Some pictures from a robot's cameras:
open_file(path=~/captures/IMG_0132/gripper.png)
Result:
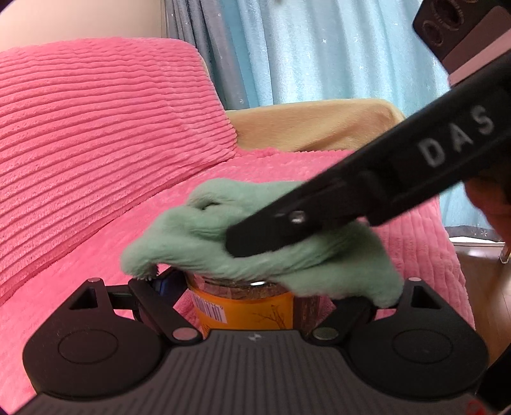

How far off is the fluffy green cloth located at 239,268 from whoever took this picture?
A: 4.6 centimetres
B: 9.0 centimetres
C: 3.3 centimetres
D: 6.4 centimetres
B
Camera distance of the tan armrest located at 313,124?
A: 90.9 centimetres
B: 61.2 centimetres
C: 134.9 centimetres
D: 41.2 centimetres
B
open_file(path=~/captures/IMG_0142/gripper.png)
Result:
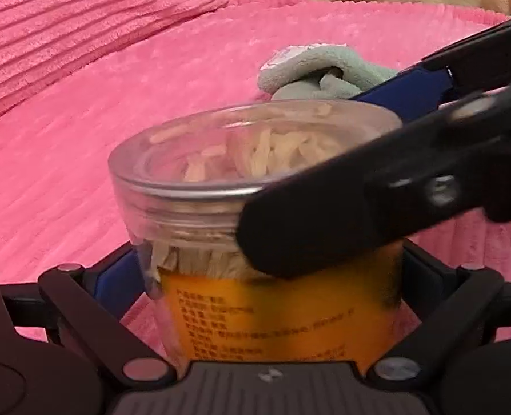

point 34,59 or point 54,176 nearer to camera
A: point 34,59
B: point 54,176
B
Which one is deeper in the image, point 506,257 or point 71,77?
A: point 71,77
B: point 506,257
A
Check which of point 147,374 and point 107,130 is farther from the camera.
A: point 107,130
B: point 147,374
A
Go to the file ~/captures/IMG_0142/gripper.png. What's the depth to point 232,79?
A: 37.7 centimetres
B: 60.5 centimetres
A
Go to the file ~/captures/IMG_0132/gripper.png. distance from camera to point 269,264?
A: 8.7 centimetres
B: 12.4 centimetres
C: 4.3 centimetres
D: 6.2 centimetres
A
